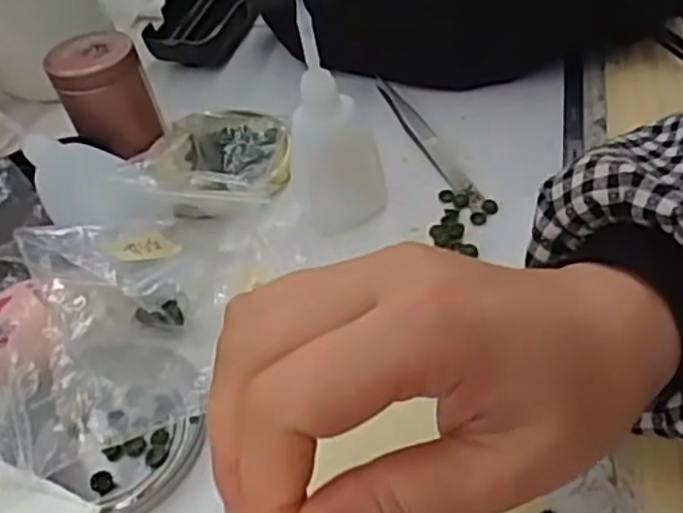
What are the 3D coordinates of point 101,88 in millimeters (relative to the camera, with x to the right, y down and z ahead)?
(-121, -87, 408)

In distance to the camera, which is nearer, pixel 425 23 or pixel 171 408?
pixel 171 408

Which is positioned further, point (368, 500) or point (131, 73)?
point (131, 73)

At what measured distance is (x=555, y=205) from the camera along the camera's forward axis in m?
0.26

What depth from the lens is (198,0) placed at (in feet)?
1.88

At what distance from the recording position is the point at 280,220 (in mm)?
383

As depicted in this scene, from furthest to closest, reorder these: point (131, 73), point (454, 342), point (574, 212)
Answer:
1. point (131, 73)
2. point (574, 212)
3. point (454, 342)

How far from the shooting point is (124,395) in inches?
13.04

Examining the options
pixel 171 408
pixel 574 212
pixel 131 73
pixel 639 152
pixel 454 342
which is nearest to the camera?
pixel 454 342

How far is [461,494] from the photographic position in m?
0.18

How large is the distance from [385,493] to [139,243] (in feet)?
0.67

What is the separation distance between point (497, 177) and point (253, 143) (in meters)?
0.13

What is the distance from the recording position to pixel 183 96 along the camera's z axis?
1.672 ft

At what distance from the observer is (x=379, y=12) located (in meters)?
0.42

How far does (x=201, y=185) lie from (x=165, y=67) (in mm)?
164

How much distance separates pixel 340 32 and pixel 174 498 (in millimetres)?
265

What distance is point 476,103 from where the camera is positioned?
1.448ft

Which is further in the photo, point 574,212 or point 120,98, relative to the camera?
point 120,98

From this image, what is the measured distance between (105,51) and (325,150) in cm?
14.2

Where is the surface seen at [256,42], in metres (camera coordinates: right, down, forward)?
(-0.057, -0.148, 0.530)

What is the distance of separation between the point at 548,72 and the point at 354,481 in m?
0.33

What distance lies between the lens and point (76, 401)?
0.30 meters

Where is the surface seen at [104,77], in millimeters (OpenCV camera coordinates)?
(-118, -92, 404)
